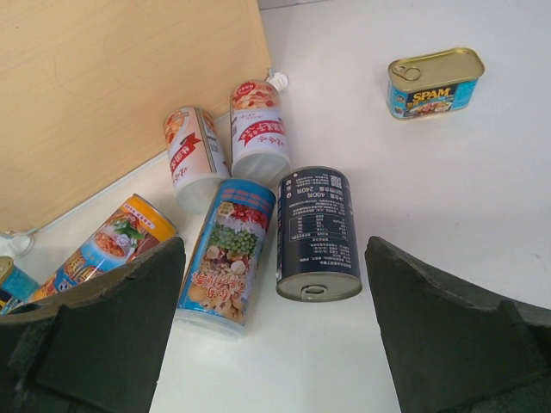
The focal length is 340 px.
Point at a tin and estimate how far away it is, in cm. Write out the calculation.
Position in the image: (433, 83)
Endpoints: (429, 54), (441, 112)
Apparent size = sqrt((441 - 429)^2 + (112 - 54)^2) = 59 px
True size ≈ 7.0 cm
Depth = focal length * true size / apparent size = 340 * 7.0 / 59 = 40.3 cm
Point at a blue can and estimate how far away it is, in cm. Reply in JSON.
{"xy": [219, 281], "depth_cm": 28.3}
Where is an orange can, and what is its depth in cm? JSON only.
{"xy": [136, 227], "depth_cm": 33.1}
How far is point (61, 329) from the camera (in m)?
0.07
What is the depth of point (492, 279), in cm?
30.3
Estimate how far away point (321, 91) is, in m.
0.47
